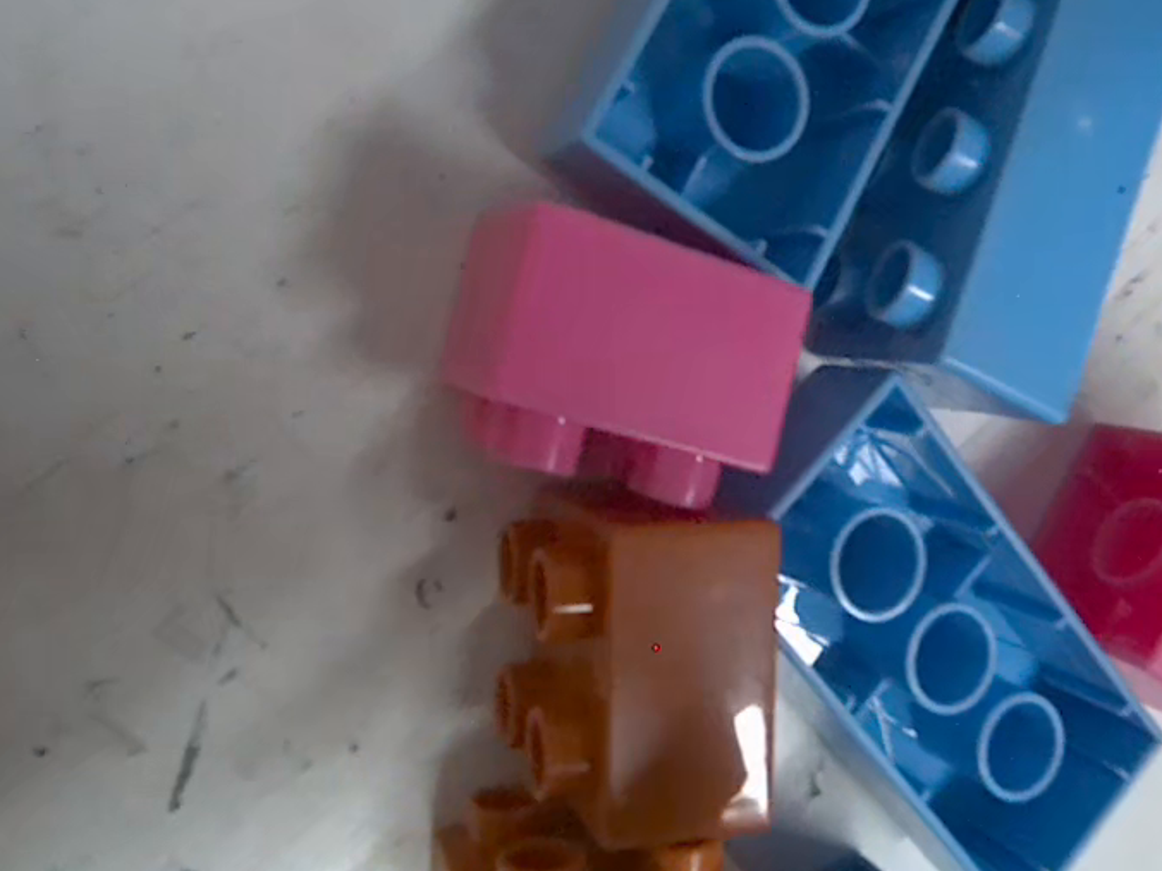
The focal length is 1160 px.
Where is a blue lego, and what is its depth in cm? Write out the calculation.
Position in the image: (978, 253)
Endpoints: (919, 83), (1148, 159)
Apparent span = √((1148 - 919)² + (159 - 83)²) = 241 px
True span ≈ 2.9 cm
Distance = focal length × true span / apparent span = 1160 × 2.9 / 241 = 14.0 cm
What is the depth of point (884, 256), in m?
0.139
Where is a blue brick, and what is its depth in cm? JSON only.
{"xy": [968, 689], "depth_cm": 14.5}
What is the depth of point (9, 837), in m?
0.127
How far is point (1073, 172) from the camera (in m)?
0.136
